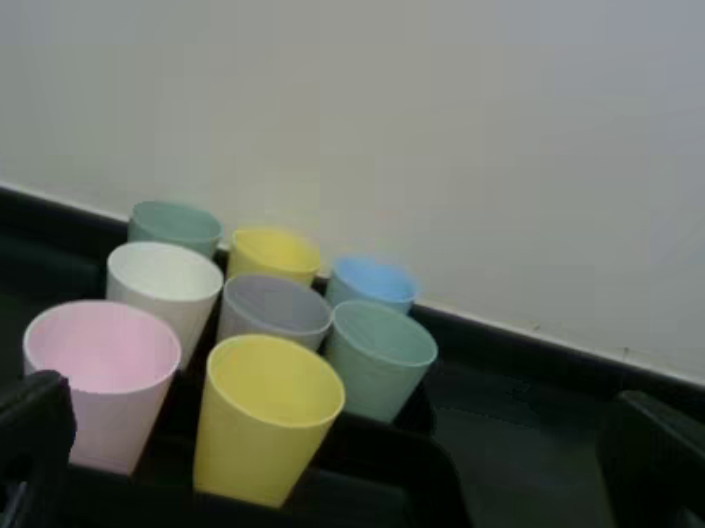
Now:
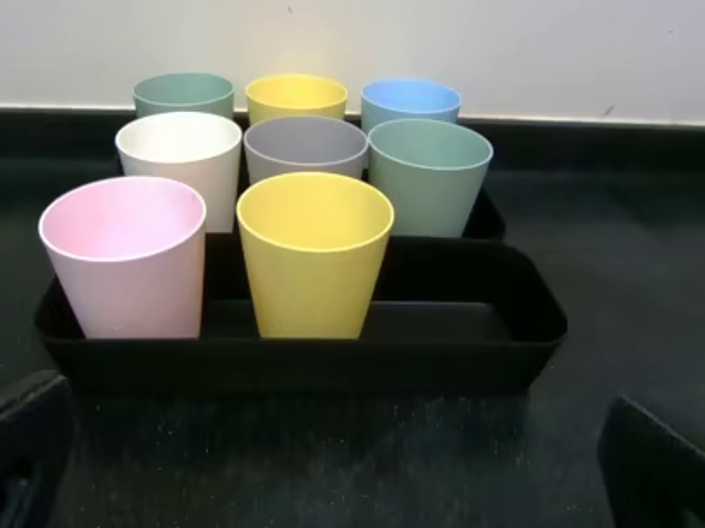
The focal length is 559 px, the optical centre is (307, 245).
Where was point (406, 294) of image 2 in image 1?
[333, 466]
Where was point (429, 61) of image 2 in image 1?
[396, 249]
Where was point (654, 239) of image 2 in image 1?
[559, 459]
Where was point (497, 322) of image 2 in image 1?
[410, 514]
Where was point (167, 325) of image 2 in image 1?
[111, 459]
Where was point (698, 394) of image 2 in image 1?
out of view
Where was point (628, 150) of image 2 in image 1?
[549, 367]
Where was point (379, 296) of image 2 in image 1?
[308, 463]
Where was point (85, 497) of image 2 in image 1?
out of view
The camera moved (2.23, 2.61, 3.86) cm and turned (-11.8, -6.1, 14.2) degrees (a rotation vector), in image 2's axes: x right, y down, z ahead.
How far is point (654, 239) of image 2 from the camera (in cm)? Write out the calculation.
In image 1: (559, 459)
Lens distortion: small
With the camera's turn undone = (559, 459) rotated by (11.8, 6.1, -14.2) degrees = (653, 270)
Disparity in y = 270 − 239 = 31 px
Pixels from centre = 270 − 245 = 25 px
Depth = (focal length × move down − pixels from centre × move ahead) ÷ disparity = (559 × 2.61 − 25 × 3.86) ÷ 31 = (1458.99 − 96.5) ÷ 31 = 1362.49 ÷ 31 = 44.0 cm
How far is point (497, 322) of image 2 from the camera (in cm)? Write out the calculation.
In image 1: (410, 514)
Lens distortion: small
With the camera's turn undone = (410, 514) rotated by (11.8, 6.1, -14.2) degrees = (511, 352)
Disparity in y = 352 − 322 = 30 px
Pixels from centre = 352 − 245 = 107 px
Depth = (focal length × move down − pixels from centre × move ahead) ÷ disparity = (559 × 2.61 − 107 × 3.86) ÷ 30 = (1458.99 − 413.02) ÷ 30 = 1045.97 ÷ 30 = 34.9 cm
